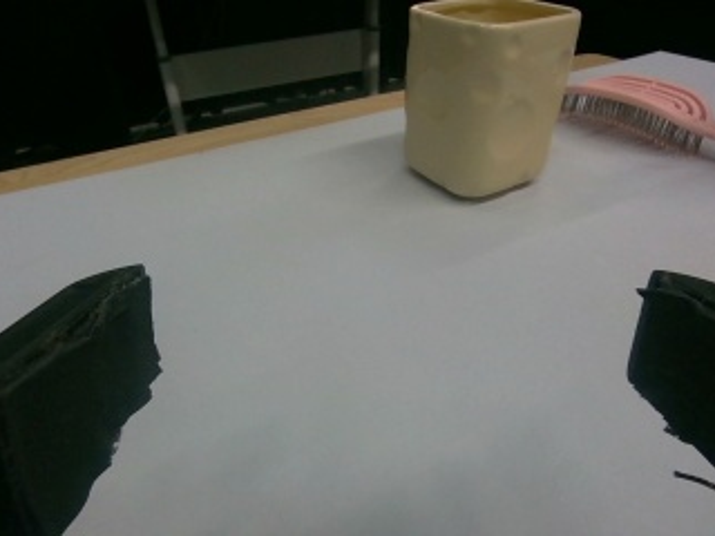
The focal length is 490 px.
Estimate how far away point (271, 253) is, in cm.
28.7
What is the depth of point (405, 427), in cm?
19.2
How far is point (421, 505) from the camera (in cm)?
16.7
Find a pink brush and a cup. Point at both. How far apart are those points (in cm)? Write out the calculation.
Pink brush: at (646, 106), depth ≈ 38.7 cm
Cup: at (492, 48), depth ≈ 26.4 cm
Offset in the image plane ≈ 16.1 cm
Depth offset = 38.7 - 26.4 = 12.3 cm
Distance = √(offset in the image plane² + depth offset²) = √(16.1² + 12.3²) = 20.3 cm
